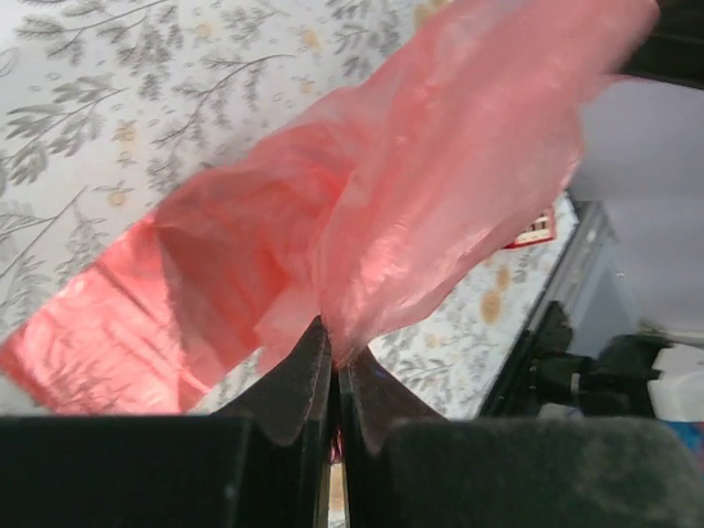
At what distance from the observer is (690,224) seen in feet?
2.275

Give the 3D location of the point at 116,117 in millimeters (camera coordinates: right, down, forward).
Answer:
(-148, -92, 310)

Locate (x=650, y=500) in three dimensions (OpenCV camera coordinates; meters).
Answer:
(0.018, 0.015, 0.031)

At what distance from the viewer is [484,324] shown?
0.560 metres

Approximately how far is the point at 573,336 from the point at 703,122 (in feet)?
0.985

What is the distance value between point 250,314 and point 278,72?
18.9 cm

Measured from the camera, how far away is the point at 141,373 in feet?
1.037

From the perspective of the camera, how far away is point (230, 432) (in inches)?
1.30

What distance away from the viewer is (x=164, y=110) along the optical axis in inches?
13.02

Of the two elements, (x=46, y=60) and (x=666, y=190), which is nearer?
(x=46, y=60)

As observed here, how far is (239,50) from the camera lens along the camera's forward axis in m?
0.368

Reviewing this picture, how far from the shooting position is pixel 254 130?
375 millimetres

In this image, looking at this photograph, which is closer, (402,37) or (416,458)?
(416,458)

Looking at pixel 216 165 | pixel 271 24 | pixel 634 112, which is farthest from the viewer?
pixel 634 112

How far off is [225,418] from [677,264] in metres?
0.870

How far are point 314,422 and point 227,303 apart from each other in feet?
0.927

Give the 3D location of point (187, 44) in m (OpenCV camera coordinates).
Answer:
(-0.113, -0.151, 0.342)

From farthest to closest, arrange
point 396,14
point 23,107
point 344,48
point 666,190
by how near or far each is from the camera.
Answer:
1. point 666,190
2. point 396,14
3. point 344,48
4. point 23,107

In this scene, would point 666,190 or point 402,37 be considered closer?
point 402,37

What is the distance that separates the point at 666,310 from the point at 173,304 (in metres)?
0.801

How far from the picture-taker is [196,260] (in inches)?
13.05

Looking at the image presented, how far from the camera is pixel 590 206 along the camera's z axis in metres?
0.746

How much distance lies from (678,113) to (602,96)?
8.7cm
